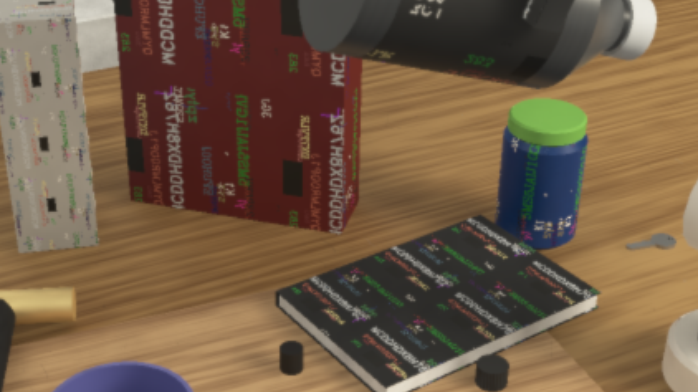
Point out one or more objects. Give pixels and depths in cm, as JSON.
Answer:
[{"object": "jar", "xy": [541, 172], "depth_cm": 98.2}, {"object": "book", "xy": [434, 305], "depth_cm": 92.2}, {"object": "box", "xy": [229, 60], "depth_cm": 98.6}]

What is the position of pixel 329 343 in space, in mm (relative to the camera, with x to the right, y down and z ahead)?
(-14, 110, 889)

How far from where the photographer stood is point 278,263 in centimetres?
99.9

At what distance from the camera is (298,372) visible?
868 millimetres

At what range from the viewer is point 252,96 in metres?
0.997

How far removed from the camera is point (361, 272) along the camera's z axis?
960mm

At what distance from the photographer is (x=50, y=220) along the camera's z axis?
0.996 meters

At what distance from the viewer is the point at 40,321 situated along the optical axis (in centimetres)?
90.6

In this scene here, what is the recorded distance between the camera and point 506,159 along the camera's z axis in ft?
3.279

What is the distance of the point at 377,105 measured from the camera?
4.159 ft

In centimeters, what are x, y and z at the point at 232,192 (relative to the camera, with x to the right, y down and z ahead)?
(-10.3, -0.3, 105.0)
